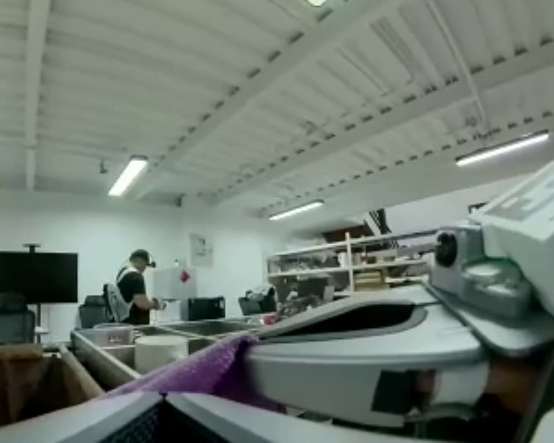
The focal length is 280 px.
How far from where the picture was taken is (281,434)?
6.9 centimetres

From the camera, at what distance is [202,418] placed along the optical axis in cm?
7.4

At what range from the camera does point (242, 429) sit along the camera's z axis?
0.228 feet

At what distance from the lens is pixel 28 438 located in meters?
0.040

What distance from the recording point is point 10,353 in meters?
0.342

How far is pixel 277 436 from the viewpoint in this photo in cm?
6.8
